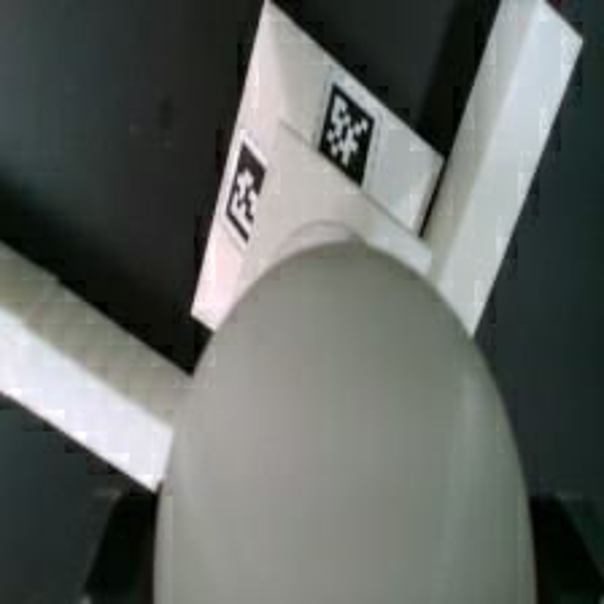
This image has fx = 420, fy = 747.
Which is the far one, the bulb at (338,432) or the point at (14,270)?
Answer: The point at (14,270) is further.
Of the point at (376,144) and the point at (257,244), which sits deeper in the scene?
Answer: It's the point at (376,144).
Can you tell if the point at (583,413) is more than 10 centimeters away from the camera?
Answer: Yes.
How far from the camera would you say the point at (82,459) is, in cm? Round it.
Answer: Looks like 22 centimeters.
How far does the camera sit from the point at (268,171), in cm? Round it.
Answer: Close to 13 centimeters.
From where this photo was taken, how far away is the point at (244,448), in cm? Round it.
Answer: The depth is 7 centimeters.
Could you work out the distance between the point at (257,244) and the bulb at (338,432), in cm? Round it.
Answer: Looks like 8 centimeters.
